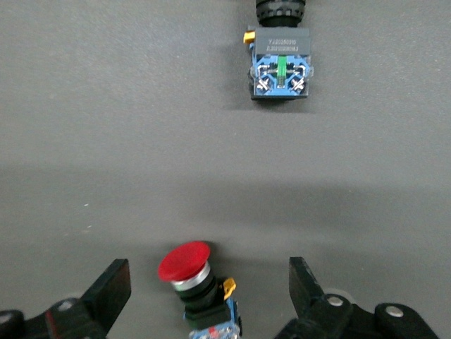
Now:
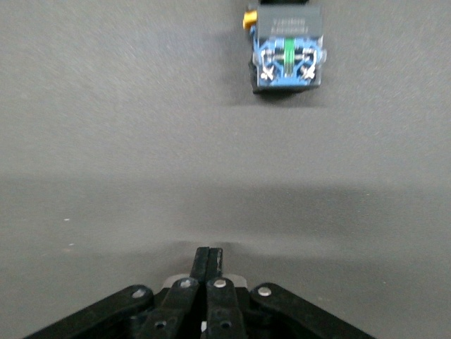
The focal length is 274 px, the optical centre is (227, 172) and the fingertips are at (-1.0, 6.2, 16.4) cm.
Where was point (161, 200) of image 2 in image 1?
[168, 190]
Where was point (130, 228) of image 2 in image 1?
[140, 214]
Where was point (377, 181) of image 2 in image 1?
[358, 179]
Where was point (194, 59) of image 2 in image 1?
[200, 68]
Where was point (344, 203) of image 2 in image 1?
[328, 198]
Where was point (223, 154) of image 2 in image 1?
[223, 152]
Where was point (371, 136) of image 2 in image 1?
[355, 140]
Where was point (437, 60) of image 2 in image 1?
[414, 74]
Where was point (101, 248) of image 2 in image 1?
[115, 230]
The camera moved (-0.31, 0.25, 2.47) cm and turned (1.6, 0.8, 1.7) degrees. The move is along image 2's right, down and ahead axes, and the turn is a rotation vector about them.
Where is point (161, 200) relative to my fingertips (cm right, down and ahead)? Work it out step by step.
In image 1: (168, 190)
Lens distortion: small
Without the rotation = (168, 190) rotated by (-1.6, -0.8, -1.7) degrees = (165, 200)
Disparity in x = 165 − 161 = 4 px, too small to triangulate
Estimated depth ≈ 17.6 cm
Right of the camera = (x − centre x) × depth ÷ focal length = (161 − 227) × 17.6 ÷ 274 = -4.2 cm
Down from the camera = (y − centre y) × depth ÷ focal length = (200 − 172) × 17.6 ÷ 274 = 1.8 cm
Offset = (right, down, depth) − fingertips = (-4.2, 1.8, 17.6) − (-1.0, 6.2, 16.4) = (-3.2, -4.4, 1.2) cm
Between the fingers? no
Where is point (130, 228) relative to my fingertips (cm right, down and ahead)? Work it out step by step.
In image 1: (140, 214)
Lens distortion: small
Without the rotation = (140, 214) rotated by (-1.6, -0.8, -1.7) degrees = (137, 225)
Disparity in x = 137 − 130 = 7 px, too small to triangulate
Estimated depth ≈ 17.9 cm
Right of the camera = (x − centre x) × depth ÷ focal length = (130 − 227) × 17.9 ÷ 274 = -6.3 cm
Down from the camera = (y − centre y) × depth ÷ focal length = (228 − 172) × 17.9 ÷ 274 = 3.7 cm
Offset = (right, down, depth) − fingertips = (-6.3, 3.7, 17.9) − (-1.0, 6.2, 16.4) = (-5.3, -2.5, 1.5) cm
Between the fingers? no
